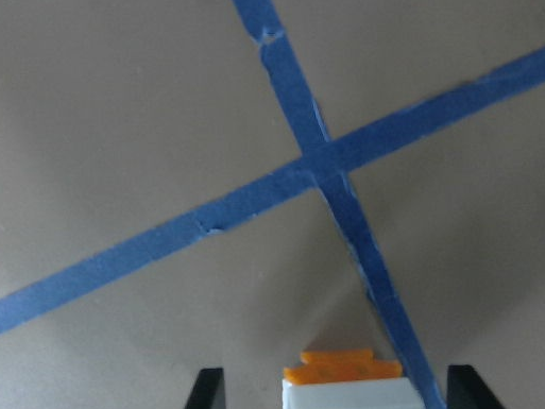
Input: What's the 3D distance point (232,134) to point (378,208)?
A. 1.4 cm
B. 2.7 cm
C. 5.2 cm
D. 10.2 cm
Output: C.
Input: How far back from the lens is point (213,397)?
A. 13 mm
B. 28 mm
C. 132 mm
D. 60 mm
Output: C.
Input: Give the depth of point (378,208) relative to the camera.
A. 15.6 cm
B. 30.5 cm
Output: A.
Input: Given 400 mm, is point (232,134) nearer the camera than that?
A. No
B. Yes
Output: B.
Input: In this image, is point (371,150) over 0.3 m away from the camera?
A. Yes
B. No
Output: B.
